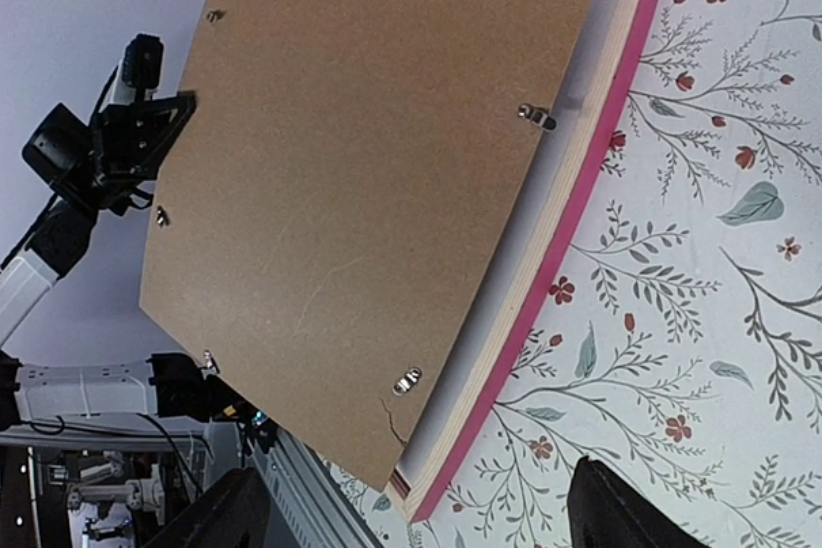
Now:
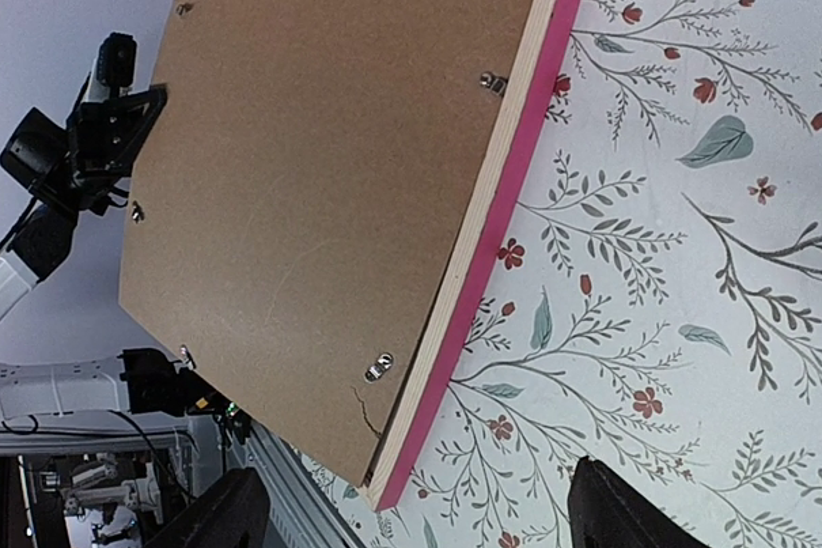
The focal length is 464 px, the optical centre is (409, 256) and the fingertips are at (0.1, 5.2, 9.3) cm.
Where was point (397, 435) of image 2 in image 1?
[439, 453]
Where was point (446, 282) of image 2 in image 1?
[497, 310]
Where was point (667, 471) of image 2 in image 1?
[692, 489]
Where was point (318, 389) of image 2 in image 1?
[346, 399]
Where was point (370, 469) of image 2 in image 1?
[401, 479]
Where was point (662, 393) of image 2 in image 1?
[692, 421]
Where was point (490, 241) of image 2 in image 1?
[542, 278]
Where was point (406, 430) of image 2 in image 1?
[449, 448]
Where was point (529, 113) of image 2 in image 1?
[586, 164]
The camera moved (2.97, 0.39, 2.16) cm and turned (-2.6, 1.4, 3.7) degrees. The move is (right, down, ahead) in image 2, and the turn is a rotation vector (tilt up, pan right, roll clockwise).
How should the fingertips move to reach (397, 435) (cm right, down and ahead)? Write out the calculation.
Same point in image 1: (439, 453)
Lens distortion: too large to triangulate
Depth ≈ 28.0 cm
Right of the camera ≈ -0.7 cm
Down from the camera ≈ 11.4 cm
From the fingertips = (right, down, depth) − fingertips = (-0.7, 11.4, 28.0) − (0.1, 5.2, 9.3) = (-0.8, 6.2, 18.7) cm
Between the fingers? no
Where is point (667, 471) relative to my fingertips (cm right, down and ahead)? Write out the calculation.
Same point in image 1: (692, 489)
Lens distortion: too large to triangulate
Depth ≈ 16.6 cm
Right of the camera ≈ 11.3 cm
Down from the camera ≈ 9.4 cm
From the fingertips = (right, down, depth) − fingertips = (11.3, 9.4, 16.6) − (0.1, 5.2, 9.3) = (11.2, 4.2, 7.3) cm
Between the fingers? no
